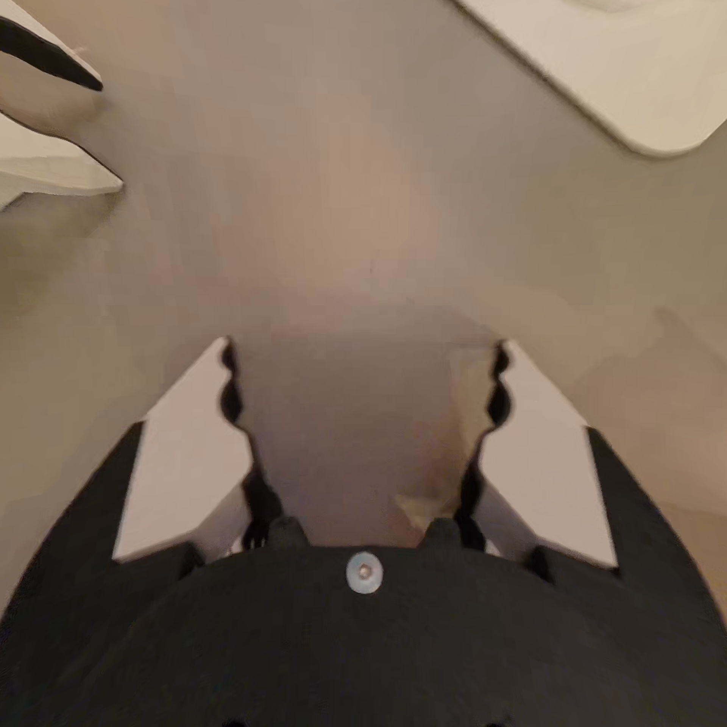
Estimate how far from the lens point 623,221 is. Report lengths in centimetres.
Approx. 15.5 cm.
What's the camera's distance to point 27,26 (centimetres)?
Approx. 12.8 cm.
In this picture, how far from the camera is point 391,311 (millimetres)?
Approx. 148 mm.
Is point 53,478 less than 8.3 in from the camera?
Yes.
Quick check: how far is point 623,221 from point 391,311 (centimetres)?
Approx. 12.7 cm.
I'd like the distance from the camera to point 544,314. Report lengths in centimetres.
Approx. 14.8 cm.
